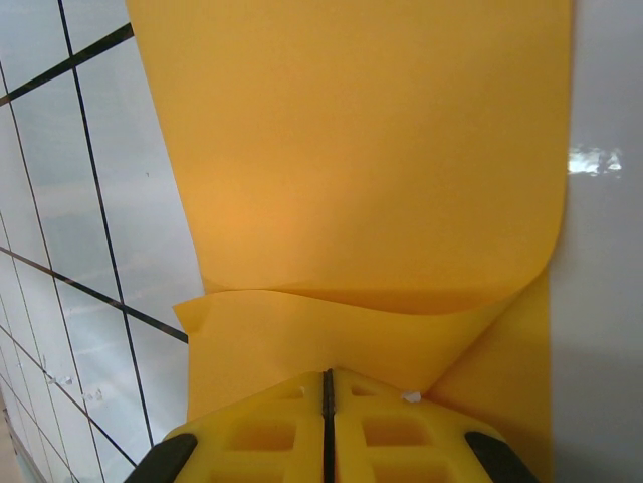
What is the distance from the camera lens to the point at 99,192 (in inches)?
6.35

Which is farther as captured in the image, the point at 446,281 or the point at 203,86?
the point at 203,86

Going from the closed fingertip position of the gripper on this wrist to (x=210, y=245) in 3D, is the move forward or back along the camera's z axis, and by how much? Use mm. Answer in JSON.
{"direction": "forward", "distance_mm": 22}

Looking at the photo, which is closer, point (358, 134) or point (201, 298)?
point (358, 134)

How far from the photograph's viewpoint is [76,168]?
0.172m

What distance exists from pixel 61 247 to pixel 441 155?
0.219 metres

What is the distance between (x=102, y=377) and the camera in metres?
0.219

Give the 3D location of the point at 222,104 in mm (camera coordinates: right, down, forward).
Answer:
(-24, -35, 97)

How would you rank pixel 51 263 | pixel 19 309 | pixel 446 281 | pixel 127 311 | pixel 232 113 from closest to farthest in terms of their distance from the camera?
pixel 446 281
pixel 232 113
pixel 127 311
pixel 51 263
pixel 19 309

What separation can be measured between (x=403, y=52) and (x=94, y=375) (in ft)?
0.798

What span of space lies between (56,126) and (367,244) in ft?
0.554

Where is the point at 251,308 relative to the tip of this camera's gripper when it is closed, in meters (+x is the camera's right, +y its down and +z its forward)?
(-0.021, -0.017, 0.014)

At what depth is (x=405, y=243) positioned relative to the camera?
0.242 feet

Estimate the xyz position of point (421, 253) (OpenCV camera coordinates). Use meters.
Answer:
(0.018, 0.001, 0.072)

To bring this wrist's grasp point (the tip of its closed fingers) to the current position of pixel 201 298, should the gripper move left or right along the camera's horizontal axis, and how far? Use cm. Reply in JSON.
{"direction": "left", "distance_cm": 3.9}

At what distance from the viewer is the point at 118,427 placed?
0.728 feet

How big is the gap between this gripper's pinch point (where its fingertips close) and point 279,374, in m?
0.019

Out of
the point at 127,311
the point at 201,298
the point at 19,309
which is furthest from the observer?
the point at 19,309

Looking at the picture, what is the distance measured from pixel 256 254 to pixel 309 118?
38 mm

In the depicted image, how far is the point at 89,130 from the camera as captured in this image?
0.154 meters

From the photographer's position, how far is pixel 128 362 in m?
0.186

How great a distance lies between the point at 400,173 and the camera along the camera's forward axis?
0.071 meters

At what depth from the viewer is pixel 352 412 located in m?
0.070

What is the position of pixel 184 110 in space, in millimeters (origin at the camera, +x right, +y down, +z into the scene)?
(-37, -37, 108)

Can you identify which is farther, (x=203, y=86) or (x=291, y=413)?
(x=203, y=86)

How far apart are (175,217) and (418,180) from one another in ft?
0.278

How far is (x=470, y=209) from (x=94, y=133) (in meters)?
0.146
